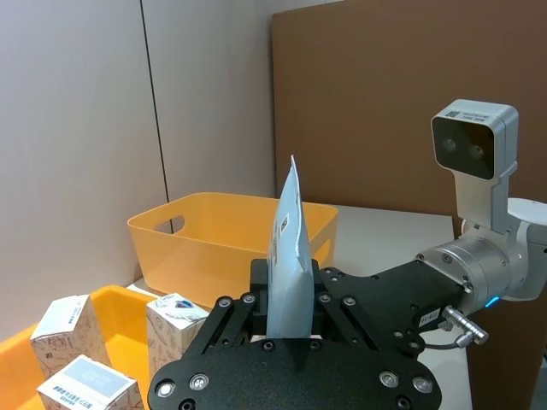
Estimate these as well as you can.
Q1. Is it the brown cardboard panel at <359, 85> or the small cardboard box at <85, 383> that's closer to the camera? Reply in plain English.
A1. The small cardboard box is closer.

